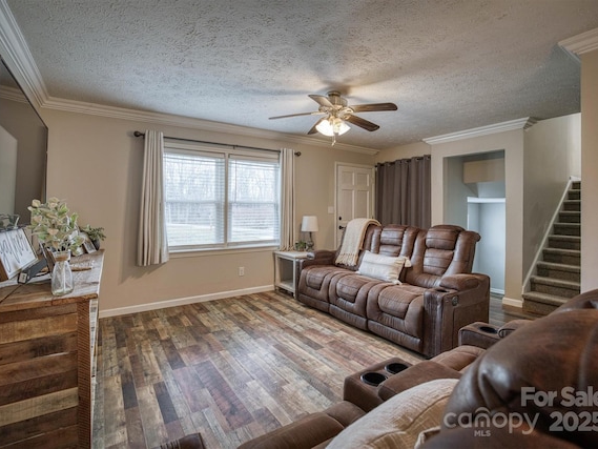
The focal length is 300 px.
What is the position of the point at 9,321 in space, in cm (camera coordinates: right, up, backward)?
(-128, -43, -131)

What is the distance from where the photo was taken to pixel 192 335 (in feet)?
9.96

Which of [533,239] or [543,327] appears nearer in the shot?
[543,327]

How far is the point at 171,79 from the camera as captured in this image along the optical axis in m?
2.74

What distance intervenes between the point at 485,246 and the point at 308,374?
5.22 m

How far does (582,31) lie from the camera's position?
6.54 ft

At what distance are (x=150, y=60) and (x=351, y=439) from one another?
2.80 m

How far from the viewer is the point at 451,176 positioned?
4.95m

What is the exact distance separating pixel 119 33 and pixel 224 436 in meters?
2.64

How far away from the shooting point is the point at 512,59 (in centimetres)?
240

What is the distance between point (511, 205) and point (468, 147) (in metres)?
1.03

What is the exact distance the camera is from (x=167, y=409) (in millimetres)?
1926

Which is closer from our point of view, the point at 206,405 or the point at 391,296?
the point at 206,405

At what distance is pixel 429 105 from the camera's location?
3.44 meters

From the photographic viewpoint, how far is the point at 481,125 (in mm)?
4242

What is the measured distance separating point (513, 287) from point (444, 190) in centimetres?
165

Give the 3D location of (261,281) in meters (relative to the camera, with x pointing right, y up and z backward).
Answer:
(-0.58, -0.87, -4.65)

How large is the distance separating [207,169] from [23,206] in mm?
2296

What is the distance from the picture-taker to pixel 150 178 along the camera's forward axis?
3.62 meters

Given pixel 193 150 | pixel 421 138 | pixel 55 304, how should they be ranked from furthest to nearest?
pixel 421 138, pixel 193 150, pixel 55 304

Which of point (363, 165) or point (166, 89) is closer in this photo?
point (166, 89)

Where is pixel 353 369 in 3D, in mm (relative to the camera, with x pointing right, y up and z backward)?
(436, -1161, -2439)

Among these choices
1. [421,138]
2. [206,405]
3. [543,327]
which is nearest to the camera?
[543,327]
